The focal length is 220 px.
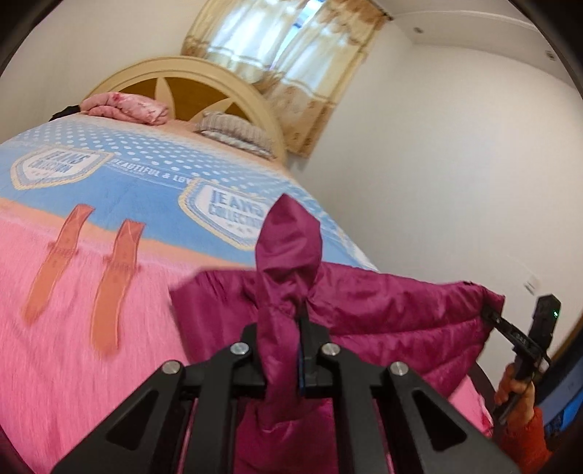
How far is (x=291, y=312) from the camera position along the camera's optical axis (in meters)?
0.098

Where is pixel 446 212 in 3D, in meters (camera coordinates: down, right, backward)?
(-0.254, 1.123, -1.235)

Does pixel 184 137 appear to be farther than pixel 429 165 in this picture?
No

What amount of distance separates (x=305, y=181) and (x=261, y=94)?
3.067 feet

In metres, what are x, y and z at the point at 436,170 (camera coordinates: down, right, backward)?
(-0.587, 1.141, -1.308)

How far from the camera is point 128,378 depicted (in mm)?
163

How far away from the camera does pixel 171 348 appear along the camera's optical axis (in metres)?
0.222

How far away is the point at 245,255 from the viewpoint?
0.461 m

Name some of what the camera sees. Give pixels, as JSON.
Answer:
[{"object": "maroon puffer jacket", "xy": [382, 306]}]

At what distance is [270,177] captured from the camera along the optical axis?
1088mm

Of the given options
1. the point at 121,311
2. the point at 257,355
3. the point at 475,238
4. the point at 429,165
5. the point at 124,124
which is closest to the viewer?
the point at 257,355

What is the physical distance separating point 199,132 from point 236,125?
25.3 cm

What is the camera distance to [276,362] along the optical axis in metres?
0.076

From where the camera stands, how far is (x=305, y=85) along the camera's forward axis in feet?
4.886

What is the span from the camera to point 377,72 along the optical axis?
153.3cm

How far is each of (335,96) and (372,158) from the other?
66.1 cm

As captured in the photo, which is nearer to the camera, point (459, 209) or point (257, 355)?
point (257, 355)

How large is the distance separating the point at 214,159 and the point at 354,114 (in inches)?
61.67
